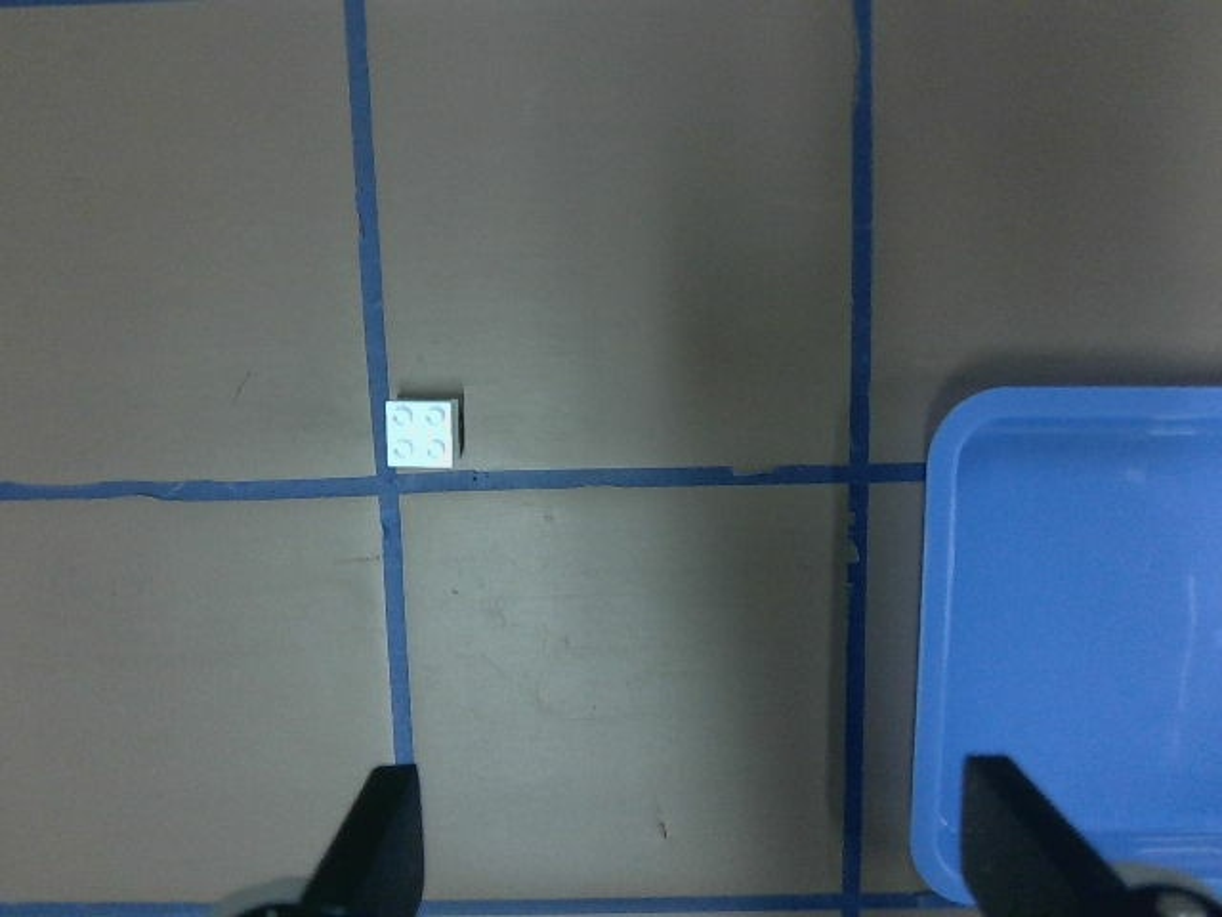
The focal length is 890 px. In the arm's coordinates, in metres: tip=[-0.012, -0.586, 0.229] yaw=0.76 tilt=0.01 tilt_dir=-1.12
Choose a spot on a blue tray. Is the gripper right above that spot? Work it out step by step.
Blue tray: pixel (1072, 602)
Going straight down, the gripper lands at: (649, 527)
Gap right in the picture ≈ 0.186 m
Gap up in the picture ≈ -0.038 m
Picture right, in the arm's axes = (cos(yaw), sin(yaw)) = (cos(0.76), sin(0.76)) = (0.725, 0.689)
Picture up, in the arm's axes = (-sin(yaw), cos(yaw)) = (-0.689, 0.725)
Move = gap right × picture right + gap up × picture up = 0.186 × (0.725, 0.689) + (-0.038) × (-0.689, 0.725) = (0.161, 0.101) m
Target = tip + move = (-0.012, -0.586) + (0.161, 0.101) = (0.149, -0.485) m
Length of the move = √(0.161² + 0.101²) = 0.190 m
Lined up (within 0.02 m)? 0.190 ≥ 0.02, so no
